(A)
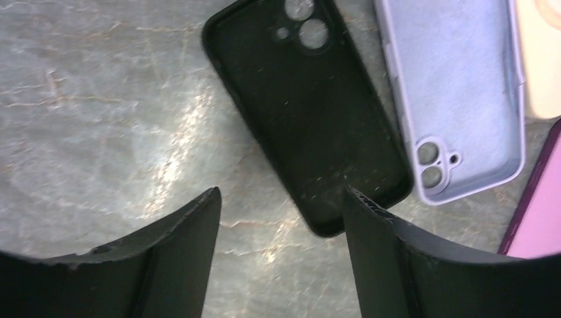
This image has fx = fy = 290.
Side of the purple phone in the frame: right.
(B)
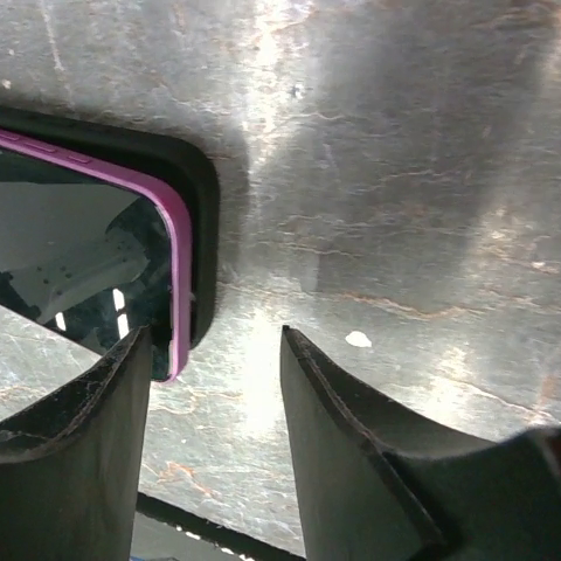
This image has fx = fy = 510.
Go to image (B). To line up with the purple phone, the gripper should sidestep left.
